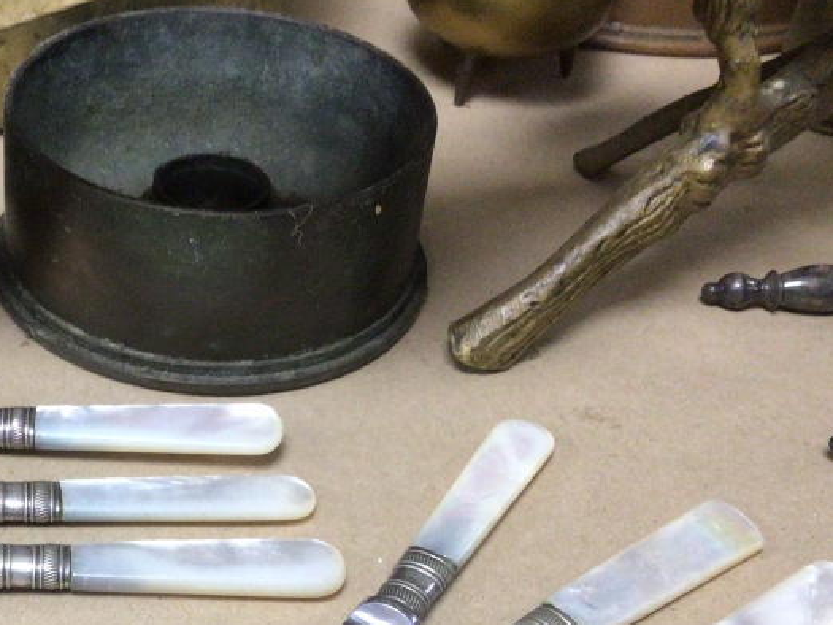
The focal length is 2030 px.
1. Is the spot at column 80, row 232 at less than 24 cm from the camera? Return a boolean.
false
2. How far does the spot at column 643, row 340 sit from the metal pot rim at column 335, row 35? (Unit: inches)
They're about 3.9 in apart.
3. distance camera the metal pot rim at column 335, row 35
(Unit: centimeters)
Close to 46.9 cm.
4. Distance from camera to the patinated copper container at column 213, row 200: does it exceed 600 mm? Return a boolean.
false
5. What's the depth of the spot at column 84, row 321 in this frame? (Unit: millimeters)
Close to 440 mm.
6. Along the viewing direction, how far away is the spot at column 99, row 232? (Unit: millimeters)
419 mm or so.
